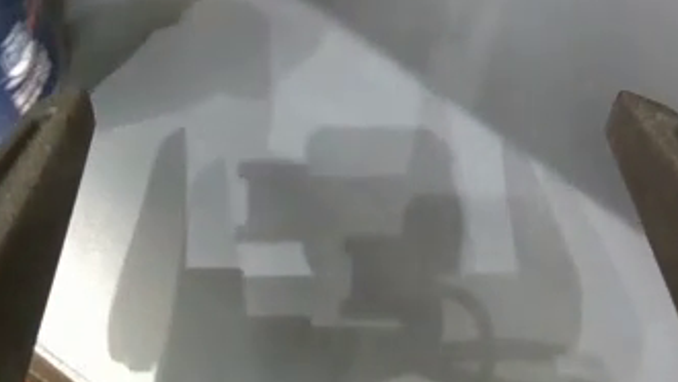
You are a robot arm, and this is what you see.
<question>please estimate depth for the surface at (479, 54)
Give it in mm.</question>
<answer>~243 mm.</answer>
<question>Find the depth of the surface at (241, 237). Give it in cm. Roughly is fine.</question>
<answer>~20 cm.</answer>
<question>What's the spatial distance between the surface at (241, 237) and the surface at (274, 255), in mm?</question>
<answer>~11 mm.</answer>
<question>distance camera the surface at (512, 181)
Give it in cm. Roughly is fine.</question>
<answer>~23 cm.</answer>
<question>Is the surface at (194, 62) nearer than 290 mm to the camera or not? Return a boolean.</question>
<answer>True</answer>
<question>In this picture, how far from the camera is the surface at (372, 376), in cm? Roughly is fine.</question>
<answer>~20 cm.</answer>
